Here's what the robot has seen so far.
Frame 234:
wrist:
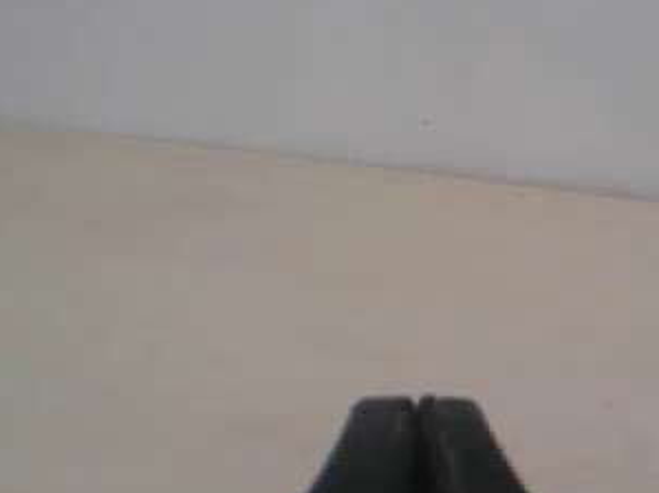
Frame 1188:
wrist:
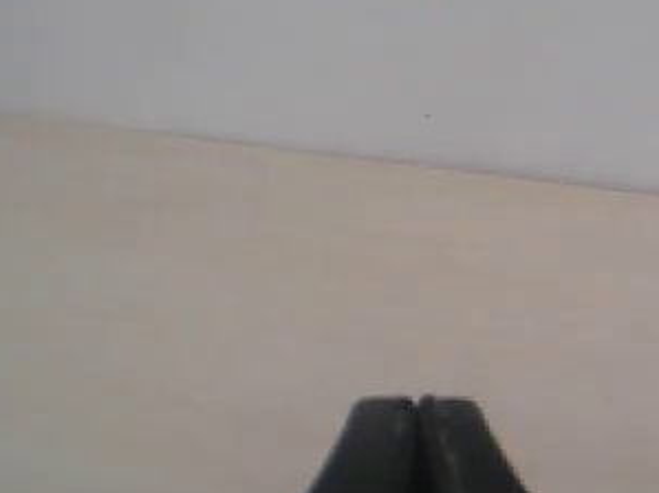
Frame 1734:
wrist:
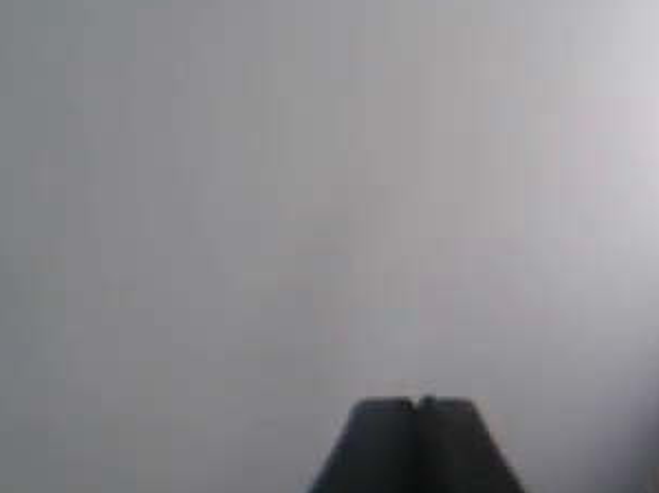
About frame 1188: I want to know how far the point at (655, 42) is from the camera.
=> approximately 24.3 inches
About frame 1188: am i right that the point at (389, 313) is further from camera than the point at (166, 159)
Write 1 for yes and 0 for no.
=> 0
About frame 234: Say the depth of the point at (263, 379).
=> approximately 19.5 inches
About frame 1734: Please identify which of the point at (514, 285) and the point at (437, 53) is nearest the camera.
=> the point at (437, 53)
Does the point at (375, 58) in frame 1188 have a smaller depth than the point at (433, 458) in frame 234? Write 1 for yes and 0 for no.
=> 0
